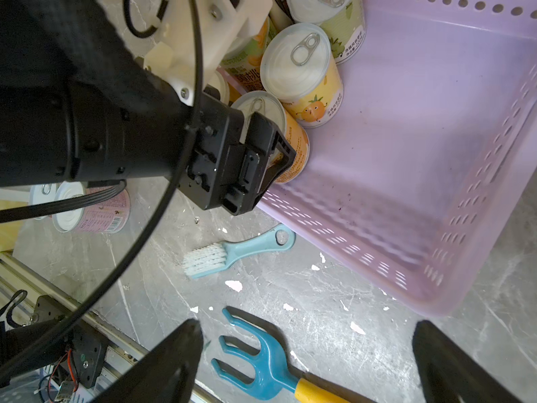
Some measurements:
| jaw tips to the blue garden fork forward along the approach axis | 7.6 centimeters. |
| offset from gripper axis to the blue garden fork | Left: 3.3 centimeters; down: 18.1 centimeters. |
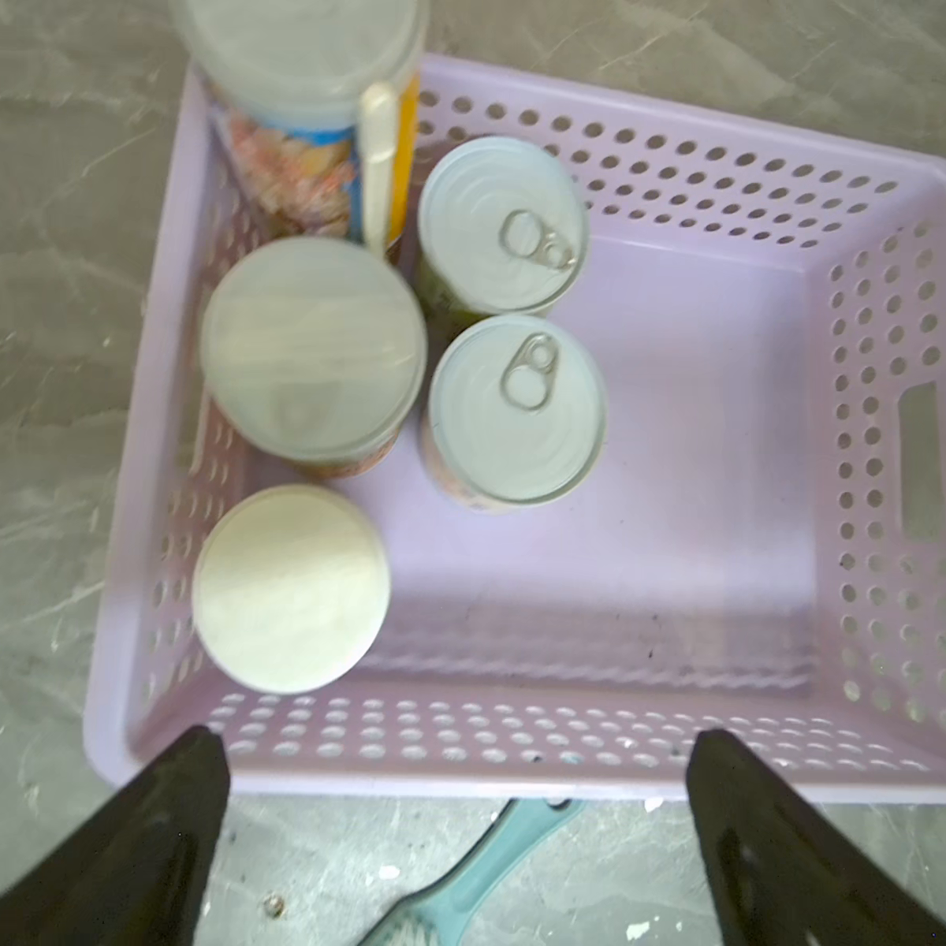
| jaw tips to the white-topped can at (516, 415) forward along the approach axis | 13.8 centimeters. |
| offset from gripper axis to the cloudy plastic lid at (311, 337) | Left: 4.7 centimeters; up: 4.1 centimeters. |
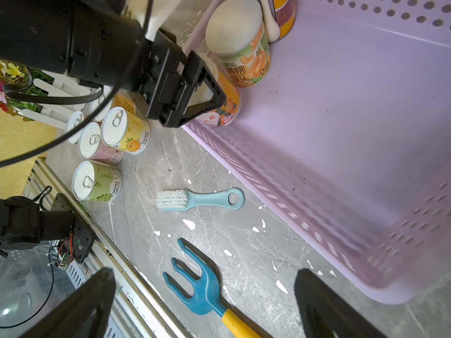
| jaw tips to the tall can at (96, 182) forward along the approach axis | 25.9 centimeters. |
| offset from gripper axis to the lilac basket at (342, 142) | Right: 17.7 centimeters; up: 1.0 centimeters. |
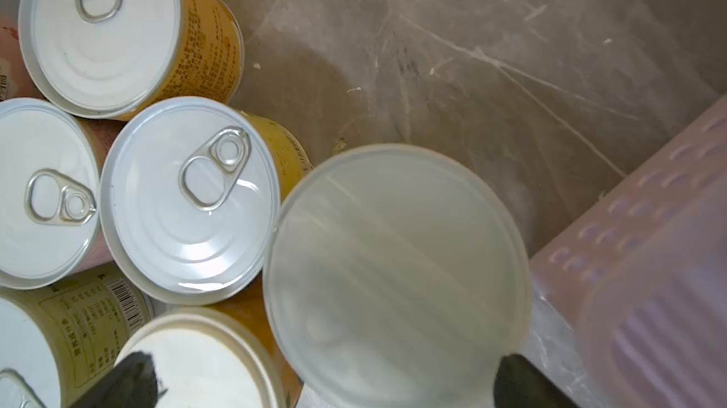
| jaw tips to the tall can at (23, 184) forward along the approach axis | 7.5 centimeters. |
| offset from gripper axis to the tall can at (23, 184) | Left: 12.6 centimeters; up: 0.8 centimeters. |
